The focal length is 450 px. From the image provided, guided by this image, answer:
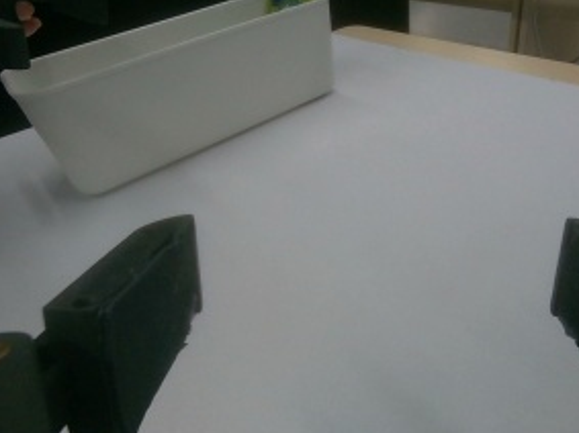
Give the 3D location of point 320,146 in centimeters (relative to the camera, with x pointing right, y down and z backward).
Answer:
(2.7, -6.0, -37.8)

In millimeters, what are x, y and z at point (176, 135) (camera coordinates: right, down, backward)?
(-93, -68, -385)

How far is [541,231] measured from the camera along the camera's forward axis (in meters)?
0.251

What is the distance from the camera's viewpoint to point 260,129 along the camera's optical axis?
16.57 inches

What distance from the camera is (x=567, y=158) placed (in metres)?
0.301

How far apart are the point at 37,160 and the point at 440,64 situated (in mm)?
423

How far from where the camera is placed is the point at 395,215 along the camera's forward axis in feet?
0.951

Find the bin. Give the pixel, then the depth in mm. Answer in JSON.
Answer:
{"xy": [189, 94], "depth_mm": 374}

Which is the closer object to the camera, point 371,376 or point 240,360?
point 371,376

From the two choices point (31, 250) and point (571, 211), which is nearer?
point (571, 211)

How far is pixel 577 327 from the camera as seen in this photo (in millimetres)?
83

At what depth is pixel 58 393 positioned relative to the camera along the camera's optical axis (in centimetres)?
6.7

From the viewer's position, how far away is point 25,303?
0.294 metres

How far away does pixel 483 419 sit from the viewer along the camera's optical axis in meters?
0.178

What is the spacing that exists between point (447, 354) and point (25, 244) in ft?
0.998

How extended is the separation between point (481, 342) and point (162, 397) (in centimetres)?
15.5

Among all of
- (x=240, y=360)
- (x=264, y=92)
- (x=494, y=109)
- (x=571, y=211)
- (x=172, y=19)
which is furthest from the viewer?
(x=172, y=19)

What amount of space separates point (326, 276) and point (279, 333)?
45 mm
